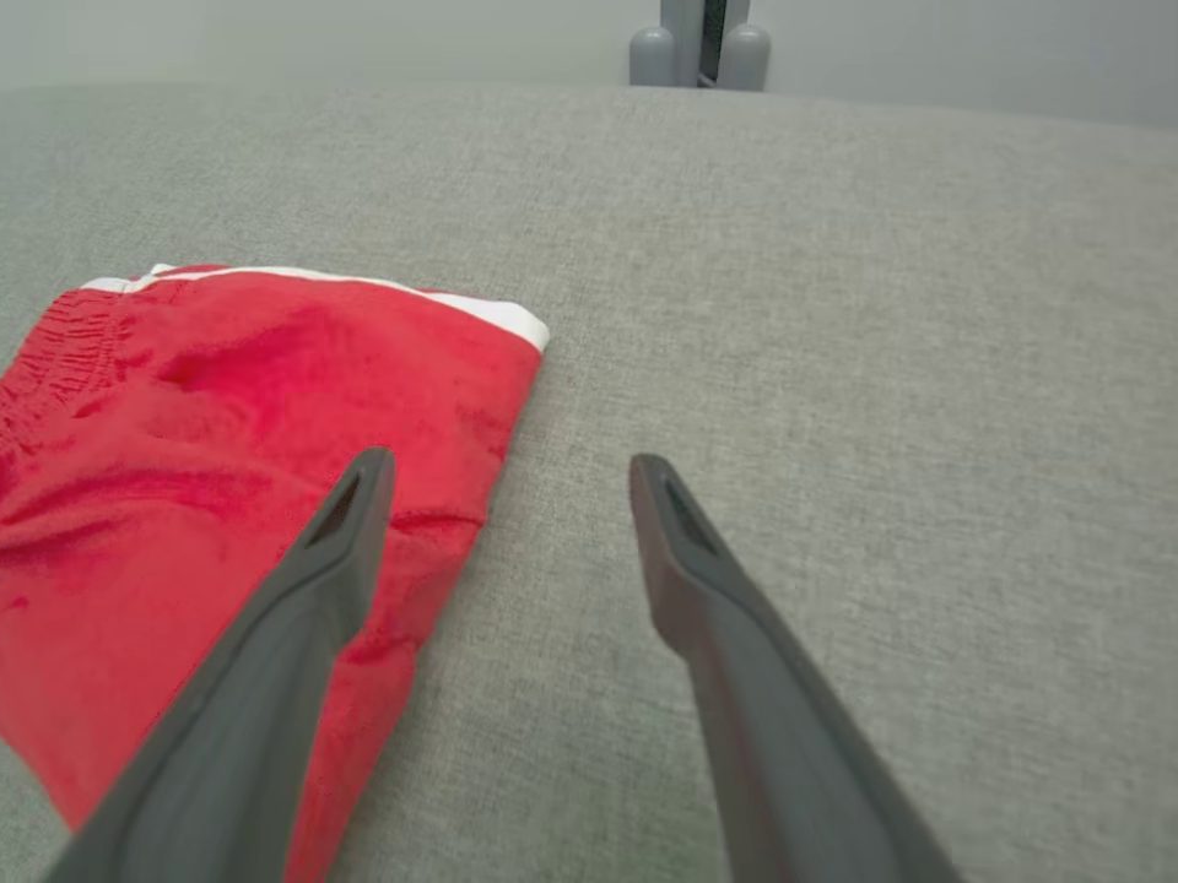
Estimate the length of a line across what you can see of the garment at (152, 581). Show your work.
True span ≈ 14.1 cm
Opposite edges: (55, 806), (287, 270)
Apparent span = √((287 - 55)² + (806 - 270)²) = 584 px
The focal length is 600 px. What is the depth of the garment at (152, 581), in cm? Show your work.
Distance from the camera = focal length · true span / apparent span = 600 · 14.1 / 584 = 14.5 cm
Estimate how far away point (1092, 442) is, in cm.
15.3
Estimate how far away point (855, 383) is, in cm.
17.2
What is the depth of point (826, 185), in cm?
22.1
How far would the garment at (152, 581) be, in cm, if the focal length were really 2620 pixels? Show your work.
Distance from the camera = focal length · true span / apparent span = 2620 · 14.1 / 584 = 63.3 cm
